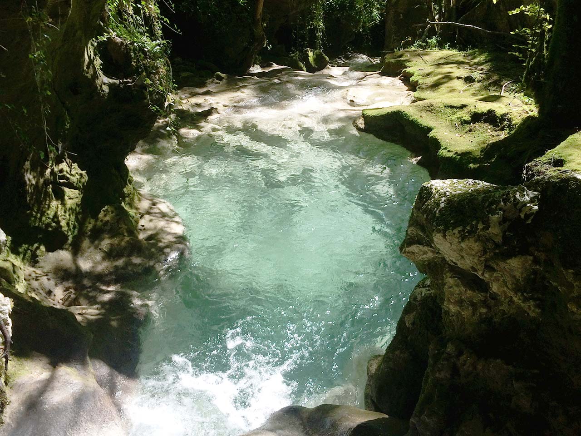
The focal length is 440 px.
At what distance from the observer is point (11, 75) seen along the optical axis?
10.7ft

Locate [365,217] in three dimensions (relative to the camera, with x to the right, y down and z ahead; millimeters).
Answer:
(1022, -3, 5996)

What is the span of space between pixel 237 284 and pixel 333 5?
17.7 meters

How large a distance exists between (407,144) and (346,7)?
14.3m

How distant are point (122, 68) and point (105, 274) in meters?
2.27

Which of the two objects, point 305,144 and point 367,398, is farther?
point 305,144

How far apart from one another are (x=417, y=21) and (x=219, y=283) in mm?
15034

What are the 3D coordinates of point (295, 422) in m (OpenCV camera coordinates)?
(0.03, 1.45, 3.12)

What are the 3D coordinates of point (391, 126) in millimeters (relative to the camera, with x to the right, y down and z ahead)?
(1777, -1625, 7793)

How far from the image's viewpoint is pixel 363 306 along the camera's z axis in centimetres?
458

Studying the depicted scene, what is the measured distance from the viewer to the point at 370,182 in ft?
22.1

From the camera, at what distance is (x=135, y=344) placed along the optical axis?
3.92m

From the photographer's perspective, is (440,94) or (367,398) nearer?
(367,398)

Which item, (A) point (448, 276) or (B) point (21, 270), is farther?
(B) point (21, 270)

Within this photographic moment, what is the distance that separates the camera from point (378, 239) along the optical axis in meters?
5.56

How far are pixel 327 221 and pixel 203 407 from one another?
3093 mm

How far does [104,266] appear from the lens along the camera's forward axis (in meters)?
4.44

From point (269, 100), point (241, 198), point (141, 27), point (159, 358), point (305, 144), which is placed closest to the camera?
point (159, 358)

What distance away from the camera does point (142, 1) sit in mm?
4859

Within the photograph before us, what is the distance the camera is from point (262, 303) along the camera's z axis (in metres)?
4.61

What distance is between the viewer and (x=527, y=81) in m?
5.22

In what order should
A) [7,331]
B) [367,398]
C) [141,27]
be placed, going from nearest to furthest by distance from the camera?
[7,331] < [367,398] < [141,27]

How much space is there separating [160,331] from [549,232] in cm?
343
